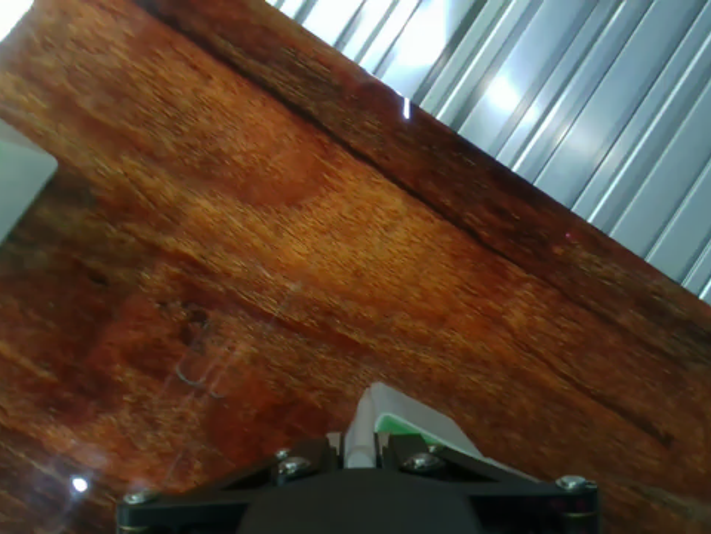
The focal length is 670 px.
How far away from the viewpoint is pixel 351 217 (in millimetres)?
570

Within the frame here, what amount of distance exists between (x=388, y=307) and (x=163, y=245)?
0.652 ft

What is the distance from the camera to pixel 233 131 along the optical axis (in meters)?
0.57

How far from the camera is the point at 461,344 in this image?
1.887 ft

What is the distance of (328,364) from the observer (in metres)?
0.58

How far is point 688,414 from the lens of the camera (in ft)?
1.89

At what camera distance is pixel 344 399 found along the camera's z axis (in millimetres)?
578

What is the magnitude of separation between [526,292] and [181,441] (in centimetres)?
32.2

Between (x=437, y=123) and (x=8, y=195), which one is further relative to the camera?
(x=437, y=123)

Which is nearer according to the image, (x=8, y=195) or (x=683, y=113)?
(x=8, y=195)

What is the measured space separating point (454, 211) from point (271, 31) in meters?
0.21

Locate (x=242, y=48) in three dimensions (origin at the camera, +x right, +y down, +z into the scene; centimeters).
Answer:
(-9.5, -18.4, 56.4)

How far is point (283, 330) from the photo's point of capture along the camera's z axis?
1.888 ft

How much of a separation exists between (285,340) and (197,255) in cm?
10.3

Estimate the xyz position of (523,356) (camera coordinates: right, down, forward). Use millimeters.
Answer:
(145, 77, 575)

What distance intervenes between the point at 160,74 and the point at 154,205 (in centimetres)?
10.9

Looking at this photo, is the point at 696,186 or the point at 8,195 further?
the point at 696,186

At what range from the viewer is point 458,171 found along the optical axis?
1.864ft

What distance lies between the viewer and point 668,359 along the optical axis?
575 mm

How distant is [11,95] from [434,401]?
440mm

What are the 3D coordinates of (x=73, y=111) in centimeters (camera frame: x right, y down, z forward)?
(-23.6, -13.0, 56.7)
